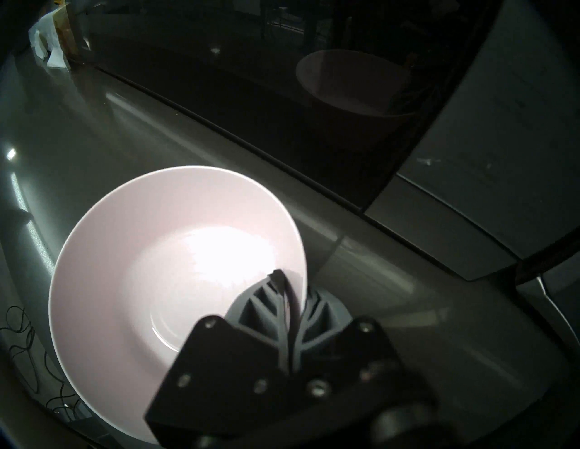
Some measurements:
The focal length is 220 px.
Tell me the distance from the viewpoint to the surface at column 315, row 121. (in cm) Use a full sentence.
The depth of the surface at column 315, row 121 is 11.5 cm.
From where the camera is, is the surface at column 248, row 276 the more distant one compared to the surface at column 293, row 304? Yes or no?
Yes.
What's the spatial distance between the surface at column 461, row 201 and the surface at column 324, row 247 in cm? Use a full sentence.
In the real scene, the surface at column 461, row 201 and the surface at column 324, row 247 are separated by 8.3 cm, point to point.
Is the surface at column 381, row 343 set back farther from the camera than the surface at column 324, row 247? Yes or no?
No.
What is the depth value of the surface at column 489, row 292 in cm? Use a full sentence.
The range from the camera to the surface at column 489, row 292 is 14.2 cm.
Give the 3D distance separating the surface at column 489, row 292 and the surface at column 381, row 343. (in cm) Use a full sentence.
The 3D distance between the surface at column 489, row 292 and the surface at column 381, row 343 comes to 15.0 cm.
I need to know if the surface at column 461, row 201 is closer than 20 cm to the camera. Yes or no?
Yes.
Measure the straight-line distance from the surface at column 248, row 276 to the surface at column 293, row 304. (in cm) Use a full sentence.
In the real scene, the surface at column 248, row 276 and the surface at column 293, row 304 are separated by 4.3 cm, point to point.
